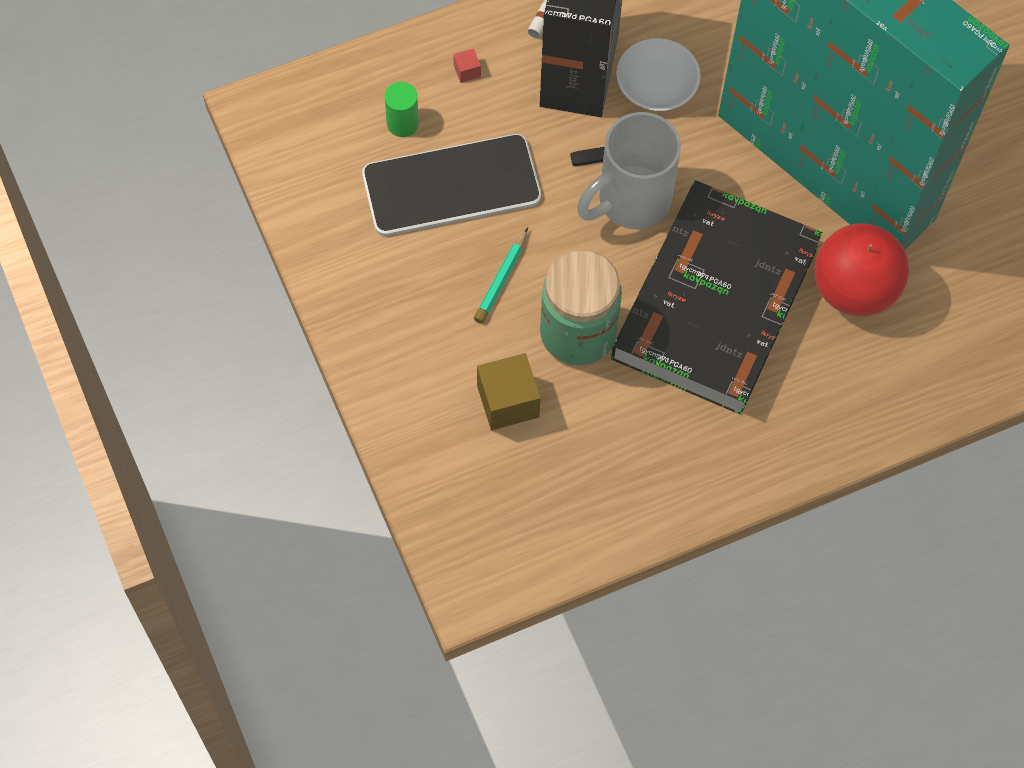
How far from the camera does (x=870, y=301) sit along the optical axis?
185.6 cm

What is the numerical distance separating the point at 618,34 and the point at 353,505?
39.71 inches

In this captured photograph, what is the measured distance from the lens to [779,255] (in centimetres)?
190.0

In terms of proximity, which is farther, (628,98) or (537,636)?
(537,636)

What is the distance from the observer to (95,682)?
8.974 feet

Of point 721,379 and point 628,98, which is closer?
point 721,379

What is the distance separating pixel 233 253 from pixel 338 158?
1.041m

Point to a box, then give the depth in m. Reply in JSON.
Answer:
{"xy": [863, 100], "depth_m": 1.776}

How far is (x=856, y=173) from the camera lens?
1.871 meters

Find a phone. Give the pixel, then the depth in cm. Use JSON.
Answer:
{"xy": [451, 184], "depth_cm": 194.9}

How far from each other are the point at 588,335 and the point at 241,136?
0.403 metres

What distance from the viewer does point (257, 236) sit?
9.821ft

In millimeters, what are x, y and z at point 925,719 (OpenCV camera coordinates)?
(536, 435, 2729)

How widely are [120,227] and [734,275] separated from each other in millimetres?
1345

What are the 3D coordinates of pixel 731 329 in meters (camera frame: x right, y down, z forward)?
(0.195, -0.048, 1.871)

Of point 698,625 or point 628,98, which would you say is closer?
point 628,98

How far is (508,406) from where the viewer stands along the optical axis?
1.823 metres

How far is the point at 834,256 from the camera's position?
185.8 cm

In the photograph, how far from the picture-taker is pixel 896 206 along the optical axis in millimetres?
1859
